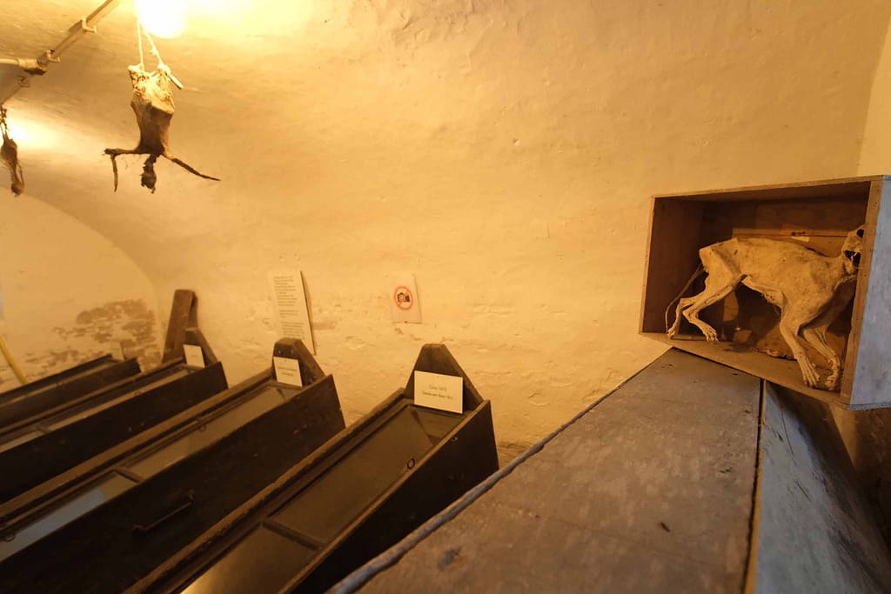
estimated depth of the coffin glass panel at pixel <365, 473> (inches): 41.5
